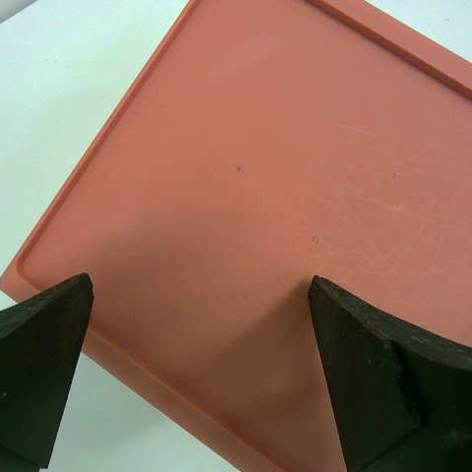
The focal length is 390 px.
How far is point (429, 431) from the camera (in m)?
0.067
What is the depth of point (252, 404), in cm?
15.3
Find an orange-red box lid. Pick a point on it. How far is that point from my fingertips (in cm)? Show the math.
Where the fingertips would meet: at (199, 284), depth ~ 14.9 cm
Orange-red box lid: at (292, 148), depth ~ 15.8 cm
Forward = object depth - fingertip depth = 15.8 - 14.9 = 0.9 cm
Right of the fingertips ~ 3.8 cm
Down from the fingertips ~ -5.4 cm
Straight-line distance = sqrt(forward**2 + right**2 + down**2) = sqrt(0.9**2 + 3.8**2 + (-5.4)**2) = 6.7 cm
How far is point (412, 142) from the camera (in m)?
0.154
